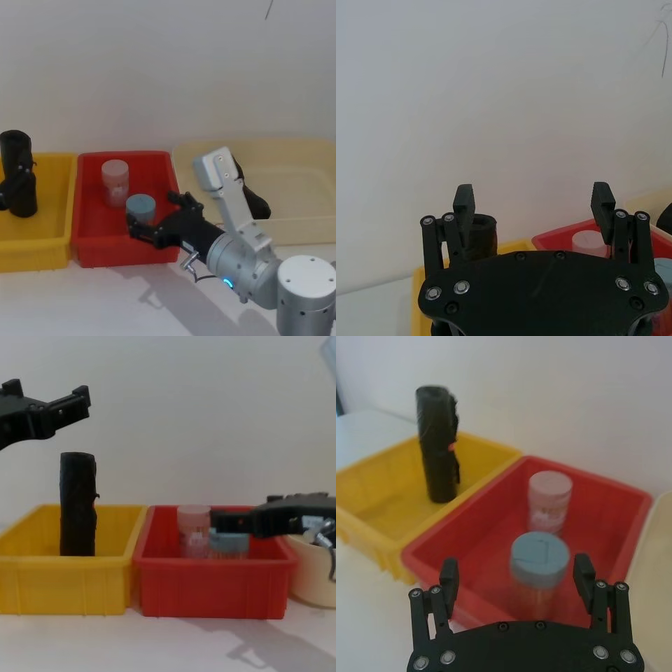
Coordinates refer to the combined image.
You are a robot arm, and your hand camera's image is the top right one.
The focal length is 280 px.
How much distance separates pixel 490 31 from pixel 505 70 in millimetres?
62

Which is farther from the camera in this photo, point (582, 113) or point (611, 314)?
point (582, 113)

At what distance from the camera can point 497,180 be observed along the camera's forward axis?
50.4cm

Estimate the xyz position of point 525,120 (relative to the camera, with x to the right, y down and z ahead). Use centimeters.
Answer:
(3.9, -8.4, 48.0)

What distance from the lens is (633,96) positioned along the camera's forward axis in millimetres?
515

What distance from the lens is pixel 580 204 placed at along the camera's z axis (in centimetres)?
56.2

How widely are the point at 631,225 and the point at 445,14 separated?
40.0cm

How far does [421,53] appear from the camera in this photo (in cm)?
41.7

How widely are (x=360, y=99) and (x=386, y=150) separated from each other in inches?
3.30

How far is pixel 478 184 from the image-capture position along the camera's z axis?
49.6 cm

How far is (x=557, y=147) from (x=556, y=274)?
0.41m

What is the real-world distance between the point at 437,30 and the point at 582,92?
0.26 meters

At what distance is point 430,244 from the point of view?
14.7 cm

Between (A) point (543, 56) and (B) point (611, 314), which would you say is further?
(A) point (543, 56)

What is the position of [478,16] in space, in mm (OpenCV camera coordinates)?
(-38, -231, 419)

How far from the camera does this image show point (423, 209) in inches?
19.01

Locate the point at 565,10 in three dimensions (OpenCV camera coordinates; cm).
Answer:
(10.2, -26.1, 44.4)

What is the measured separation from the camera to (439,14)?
407mm

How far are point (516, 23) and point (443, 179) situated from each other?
28.1 cm

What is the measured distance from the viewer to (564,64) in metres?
0.47

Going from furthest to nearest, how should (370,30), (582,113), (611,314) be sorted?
(582,113) > (370,30) > (611,314)

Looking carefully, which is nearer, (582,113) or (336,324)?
(336,324)

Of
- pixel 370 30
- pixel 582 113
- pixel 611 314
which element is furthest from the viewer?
pixel 582 113
